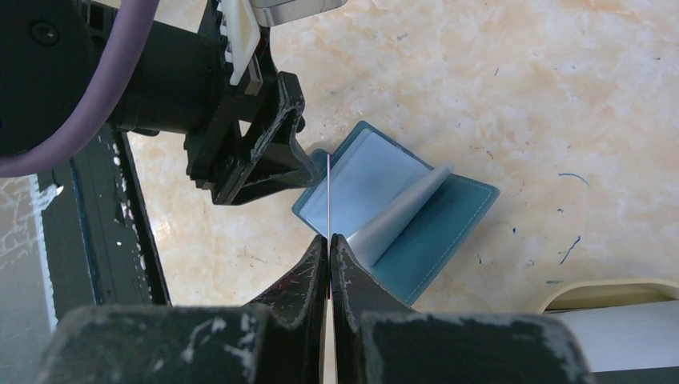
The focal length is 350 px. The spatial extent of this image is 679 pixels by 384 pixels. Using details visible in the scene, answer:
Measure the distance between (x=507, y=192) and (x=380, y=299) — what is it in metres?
0.222

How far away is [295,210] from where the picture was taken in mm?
310

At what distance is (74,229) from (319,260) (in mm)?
392

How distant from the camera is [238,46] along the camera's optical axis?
164 millimetres

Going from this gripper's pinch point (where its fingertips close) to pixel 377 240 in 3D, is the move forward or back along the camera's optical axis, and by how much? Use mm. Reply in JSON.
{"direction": "forward", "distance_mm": 92}

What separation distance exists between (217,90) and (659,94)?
1.006 feet

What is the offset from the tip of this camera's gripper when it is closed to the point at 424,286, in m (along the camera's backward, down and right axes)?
(-0.062, 0.036, 0.056)

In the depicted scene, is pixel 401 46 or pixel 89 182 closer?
pixel 401 46

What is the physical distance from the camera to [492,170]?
273mm

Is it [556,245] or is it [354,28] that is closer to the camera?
[556,245]

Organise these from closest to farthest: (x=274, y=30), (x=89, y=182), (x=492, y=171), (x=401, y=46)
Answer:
(x=492, y=171) < (x=401, y=46) < (x=274, y=30) < (x=89, y=182)

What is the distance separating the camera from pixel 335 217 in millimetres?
294

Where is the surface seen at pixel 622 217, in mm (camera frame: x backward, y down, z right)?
(-242, 16, 200)

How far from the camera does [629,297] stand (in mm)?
231

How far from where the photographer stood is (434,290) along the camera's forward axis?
0.879ft

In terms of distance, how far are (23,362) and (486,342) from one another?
50.7cm

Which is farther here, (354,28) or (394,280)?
(354,28)

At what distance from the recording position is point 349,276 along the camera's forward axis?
0.098 m

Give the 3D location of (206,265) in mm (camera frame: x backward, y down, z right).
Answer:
(-330, 68, -128)

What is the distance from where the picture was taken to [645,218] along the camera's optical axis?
23.8 centimetres

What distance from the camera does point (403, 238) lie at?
24.8 centimetres

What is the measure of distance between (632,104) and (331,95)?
0.785ft

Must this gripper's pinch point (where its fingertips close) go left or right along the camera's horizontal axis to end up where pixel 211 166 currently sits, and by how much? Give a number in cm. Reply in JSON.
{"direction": "left", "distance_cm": 7.5}

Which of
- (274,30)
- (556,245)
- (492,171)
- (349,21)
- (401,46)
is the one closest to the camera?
(556,245)

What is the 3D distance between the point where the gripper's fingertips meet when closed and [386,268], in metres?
0.108

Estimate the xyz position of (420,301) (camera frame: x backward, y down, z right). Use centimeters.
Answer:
(-26.9, 8.3, 6.3)

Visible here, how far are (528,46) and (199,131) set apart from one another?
10.50 inches
